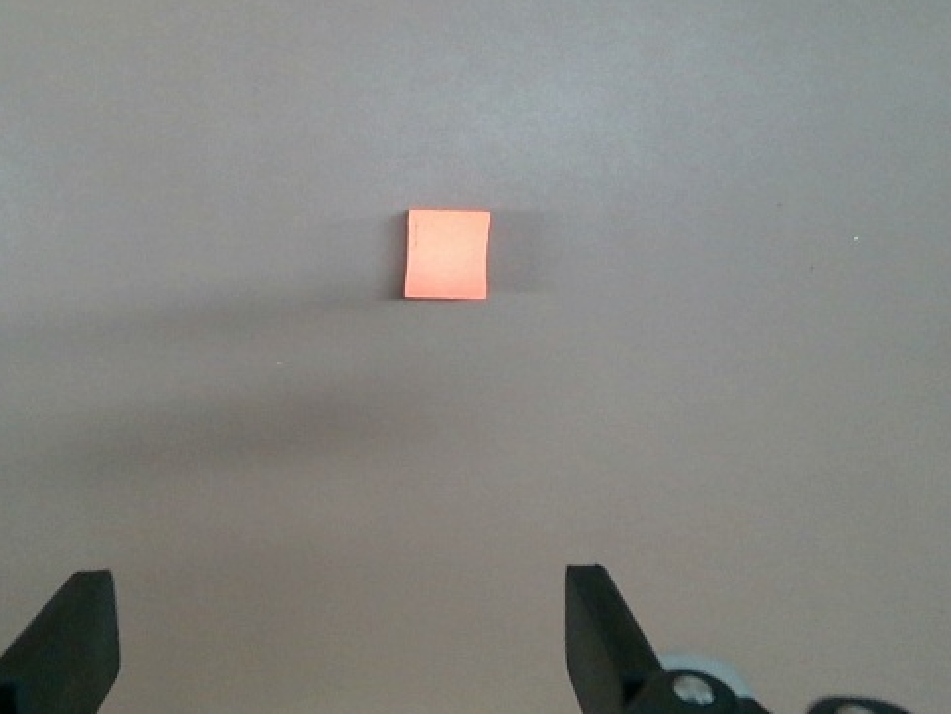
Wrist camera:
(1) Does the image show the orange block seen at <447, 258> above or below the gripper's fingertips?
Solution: above
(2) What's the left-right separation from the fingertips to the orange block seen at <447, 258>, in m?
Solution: right 0.054
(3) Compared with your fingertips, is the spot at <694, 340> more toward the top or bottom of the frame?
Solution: top
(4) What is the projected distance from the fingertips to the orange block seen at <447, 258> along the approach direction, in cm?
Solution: 39.6
